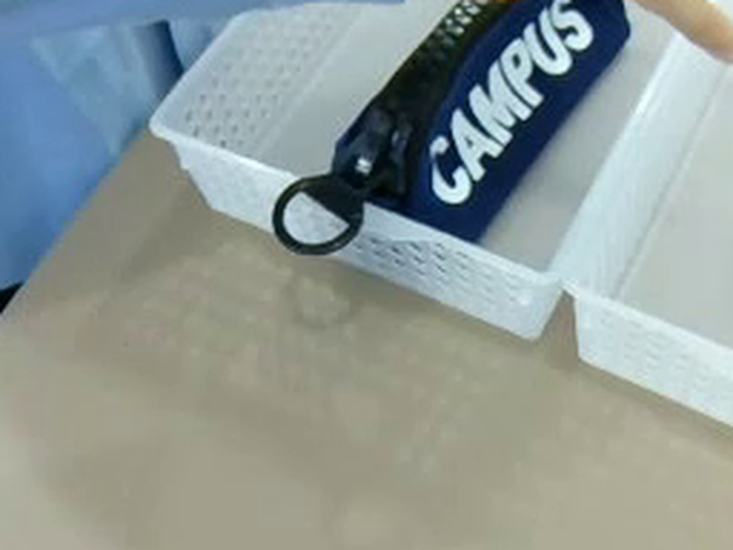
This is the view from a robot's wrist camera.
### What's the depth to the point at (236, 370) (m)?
0.507 metres.

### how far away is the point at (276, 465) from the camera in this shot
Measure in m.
0.478 metres.

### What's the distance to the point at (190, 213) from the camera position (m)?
0.561 metres.

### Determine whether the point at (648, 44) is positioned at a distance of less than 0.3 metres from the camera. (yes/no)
No.

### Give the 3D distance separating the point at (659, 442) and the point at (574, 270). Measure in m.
0.097 metres.

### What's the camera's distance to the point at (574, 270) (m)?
0.434 metres.

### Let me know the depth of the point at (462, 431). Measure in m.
0.477 metres.

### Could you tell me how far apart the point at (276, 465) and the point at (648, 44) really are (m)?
0.330 metres.

